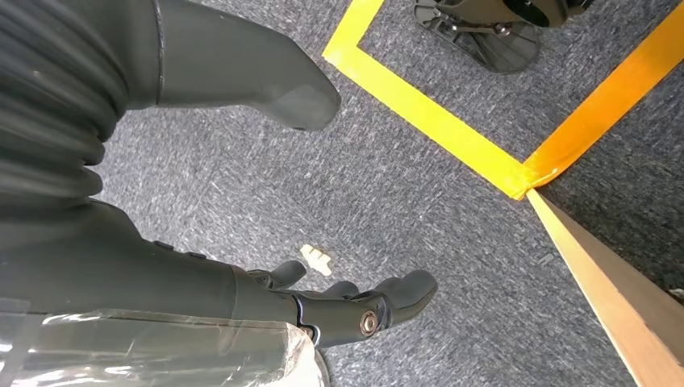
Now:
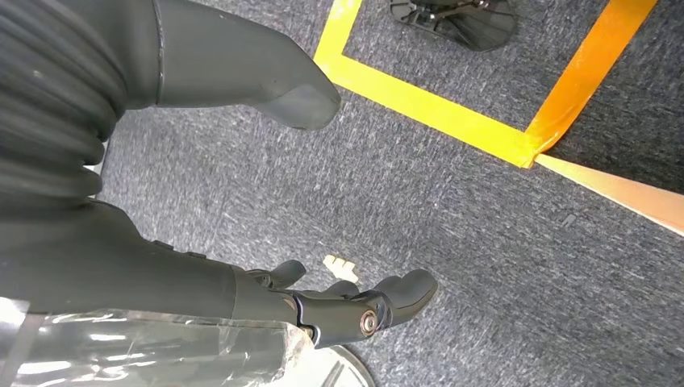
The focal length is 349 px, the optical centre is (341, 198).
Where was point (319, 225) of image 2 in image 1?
[303, 213]
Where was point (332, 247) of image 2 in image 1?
[312, 237]
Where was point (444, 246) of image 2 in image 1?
[420, 258]
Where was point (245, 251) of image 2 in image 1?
[226, 224]
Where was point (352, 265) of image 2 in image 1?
[327, 259]
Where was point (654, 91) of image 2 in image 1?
[658, 149]
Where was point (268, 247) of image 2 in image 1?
[249, 225]
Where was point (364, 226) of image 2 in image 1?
[347, 224]
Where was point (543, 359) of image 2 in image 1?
[493, 385]
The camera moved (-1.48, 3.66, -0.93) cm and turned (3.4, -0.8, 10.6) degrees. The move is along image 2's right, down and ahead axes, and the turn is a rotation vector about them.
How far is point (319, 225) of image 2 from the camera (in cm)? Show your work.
Same point in image 1: (303, 213)
Lens distortion: small
With the camera's turn undone = (303, 213) rotated by (-3.4, 0.8, -10.6) degrees = (313, 240)
Disparity in y = 240 - 225 = 15 px
Pixels from centre = 240 - 198 = 42 px
Depth = (focal length · move down - pixels from centre · move ahead) / disparity = (349 · 3.66 - 42 · (-0.93)) / 15 = (1277.34 - (-39.06)) / 15 = 1316.4 / 15 = 87.8 cm
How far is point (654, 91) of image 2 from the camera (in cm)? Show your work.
Same point in image 1: (658, 149)
Lens distortion: small
With the camera's turn undone = (658, 149) rotated by (-3.4, 0.8, -10.6) degrees = (651, 112)
Disparity in y = 112 - 91 = 21 px
Pixels from centre = 112 - 198 = -86 px
Depth = (focal length · move down - pixels from centre · move ahead) / disparity = (349 · 3.66 - (-86) · (-0.93)) / 21 = (1277.34 - 79.98) / 21 = 1197.36 / 21 = 57.0 cm
